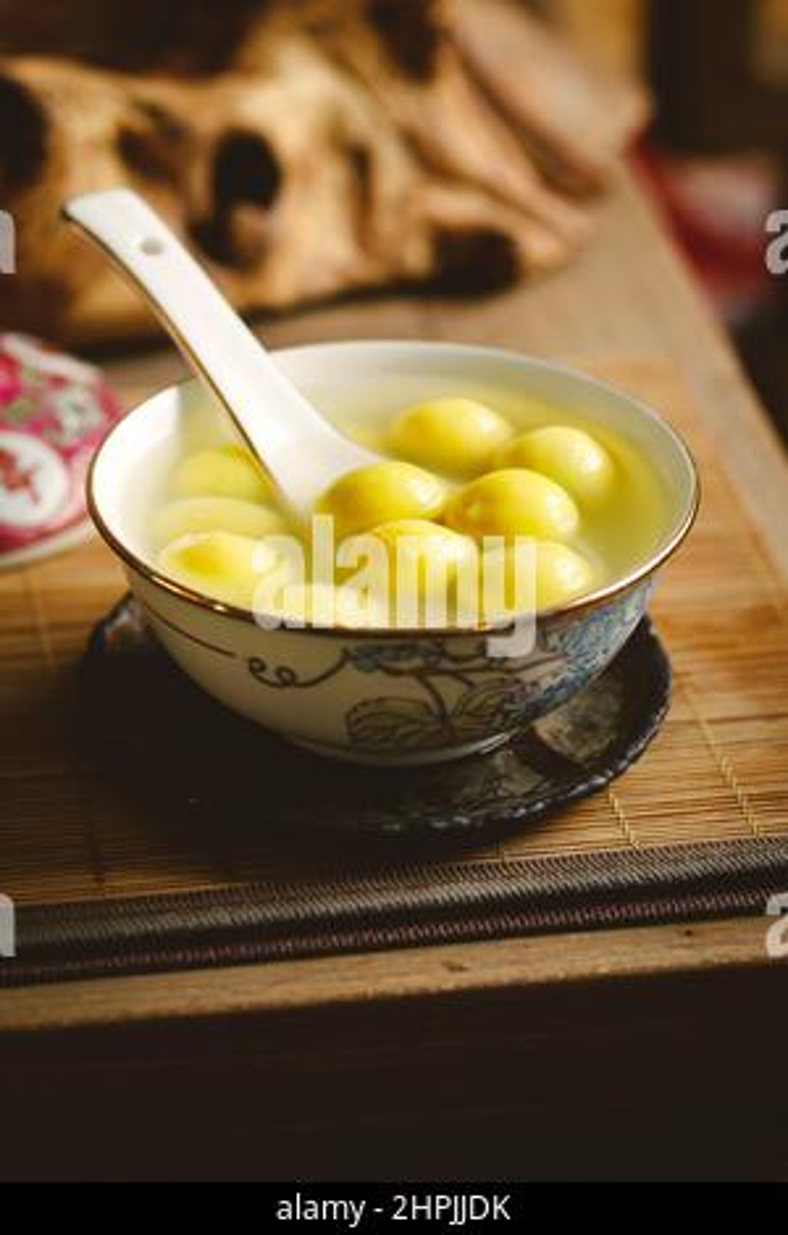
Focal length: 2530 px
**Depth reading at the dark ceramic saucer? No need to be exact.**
19 in

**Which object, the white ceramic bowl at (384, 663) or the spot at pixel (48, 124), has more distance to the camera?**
the spot at pixel (48, 124)

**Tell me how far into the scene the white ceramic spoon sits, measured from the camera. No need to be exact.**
20 in

